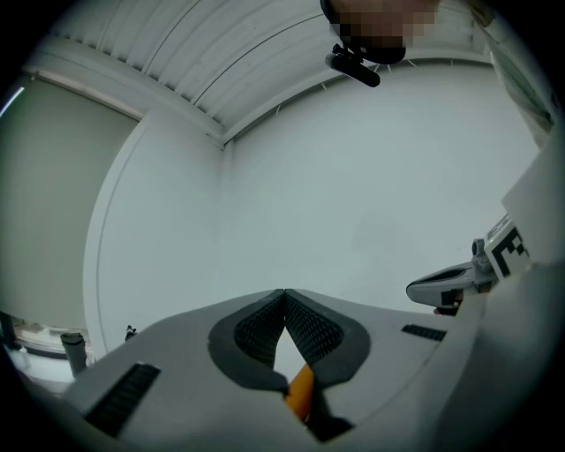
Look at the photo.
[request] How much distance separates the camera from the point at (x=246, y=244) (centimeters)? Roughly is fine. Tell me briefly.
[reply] It's 102 centimeters away.
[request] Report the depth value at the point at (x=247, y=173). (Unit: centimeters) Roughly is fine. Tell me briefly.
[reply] Roughly 122 centimeters from the viewpoint.
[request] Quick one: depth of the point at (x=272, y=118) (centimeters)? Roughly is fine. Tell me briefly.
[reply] The depth is 125 centimeters.
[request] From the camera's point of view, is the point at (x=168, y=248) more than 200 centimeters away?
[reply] No.
